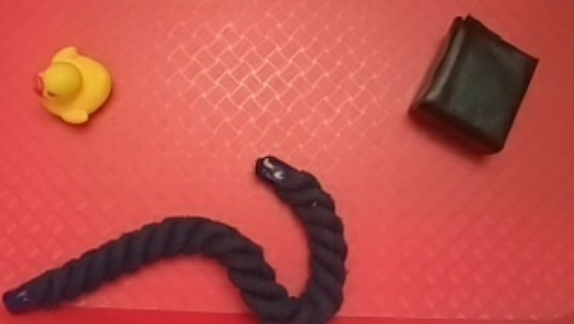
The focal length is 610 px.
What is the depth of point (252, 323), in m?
0.283
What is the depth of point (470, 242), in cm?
29.0
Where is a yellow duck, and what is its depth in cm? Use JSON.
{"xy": [74, 83], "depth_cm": 28.1}
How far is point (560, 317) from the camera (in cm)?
28.6
